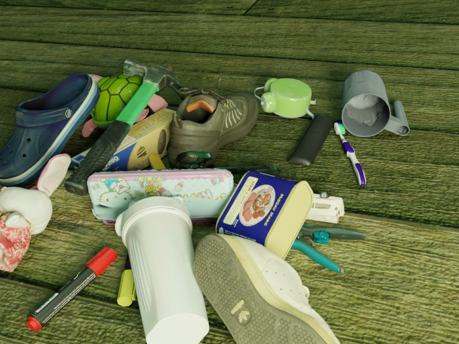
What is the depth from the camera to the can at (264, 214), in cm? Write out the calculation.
Edges: (231, 195), (303, 223)
Actual size parallel to the image plane: about 10.6 cm
Apparent size = sqrt((303 - 231)^2 + (223 - 195)^2) = 77 px
Focal length: about 540 px
Depth = focal length * actual size / apparent size = 540 * 10.6 / 77 = 74.3 cm
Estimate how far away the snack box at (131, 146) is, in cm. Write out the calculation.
Edges: (72, 166), (174, 111)
Actual size parallel to the image plane: about 19.9 cm
Apparent size = sqrt((174 - 72)^2 + (166 - 111)^2) = 116 px
Depth = focal length * actual size / apparent size = 540 * 19.9 / 116 = 92.6 cm
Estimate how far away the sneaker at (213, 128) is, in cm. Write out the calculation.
Edges: (171, 124), (255, 124)
Actual size parallel to the image plane: about 14.7 cm
Apparent size = 255 - 171 = 84 px
Depth = focal length * actual size / apparent size = 540 * 14.7 / 84 = 94.5 cm
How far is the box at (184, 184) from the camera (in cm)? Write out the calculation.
Edges: (89, 196), (232, 191)
Actual size parallel to the image plane: about 21.3 cm
Apparent size = sqrt((232 - 89)^2 + (196 - 191)^2) = 143 px
Depth = focal length * actual size / apparent size = 540 * 21.3 / 143 = 80.4 cm
